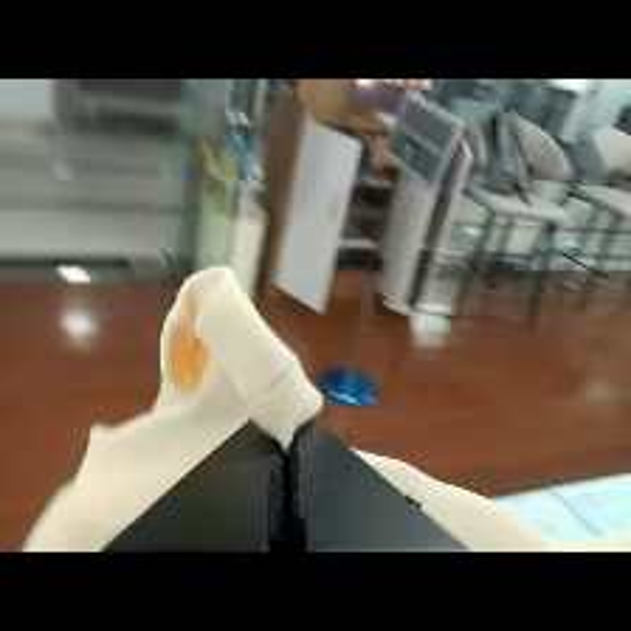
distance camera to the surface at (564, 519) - 1.10 meters
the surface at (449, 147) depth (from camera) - 1.81 meters
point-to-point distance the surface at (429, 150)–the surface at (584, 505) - 1.07 meters
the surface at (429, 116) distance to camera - 1.84 meters
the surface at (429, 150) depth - 1.86 meters
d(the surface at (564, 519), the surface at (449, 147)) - 1.06 meters
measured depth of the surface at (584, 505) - 1.14 meters
